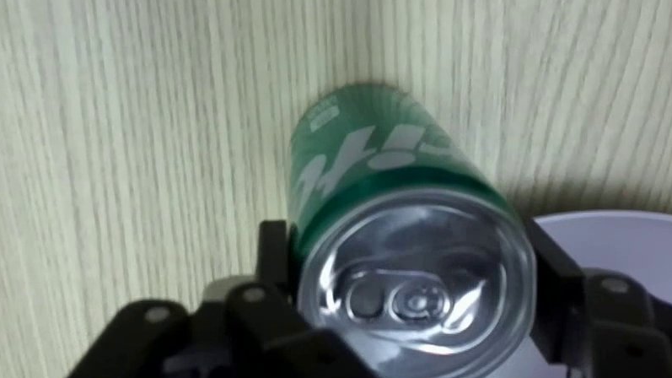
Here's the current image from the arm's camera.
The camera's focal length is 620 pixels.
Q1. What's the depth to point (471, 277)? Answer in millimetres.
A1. 144 mm.

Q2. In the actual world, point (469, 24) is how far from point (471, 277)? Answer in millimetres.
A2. 122 mm.

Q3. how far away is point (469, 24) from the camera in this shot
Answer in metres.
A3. 0.233 m.

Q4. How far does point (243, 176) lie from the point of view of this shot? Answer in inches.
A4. 9.6 in.

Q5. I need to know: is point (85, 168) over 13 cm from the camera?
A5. Yes.

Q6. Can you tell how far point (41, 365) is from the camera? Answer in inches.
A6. 10.5 in.

